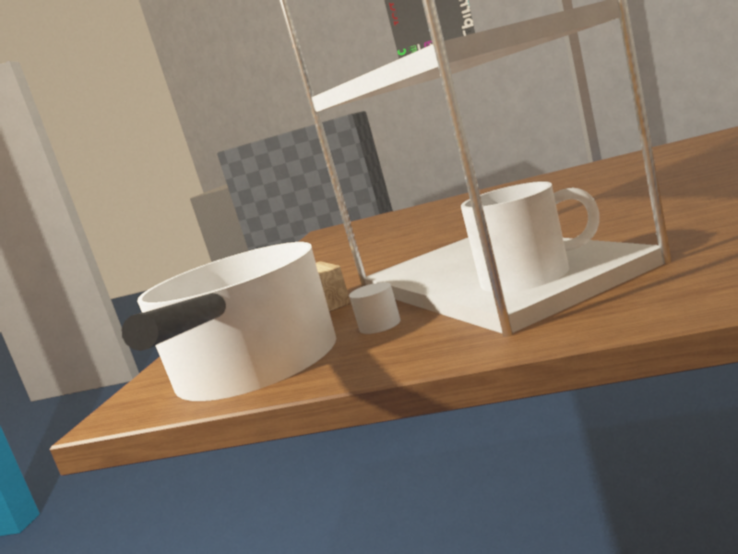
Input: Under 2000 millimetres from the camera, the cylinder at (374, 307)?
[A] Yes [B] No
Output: A
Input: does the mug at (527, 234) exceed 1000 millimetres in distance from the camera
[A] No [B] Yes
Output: A
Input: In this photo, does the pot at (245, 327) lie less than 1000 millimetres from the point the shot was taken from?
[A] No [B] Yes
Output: B
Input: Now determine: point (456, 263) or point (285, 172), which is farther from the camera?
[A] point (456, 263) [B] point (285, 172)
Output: B
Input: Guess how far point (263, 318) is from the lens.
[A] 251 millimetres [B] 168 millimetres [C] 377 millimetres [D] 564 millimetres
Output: D
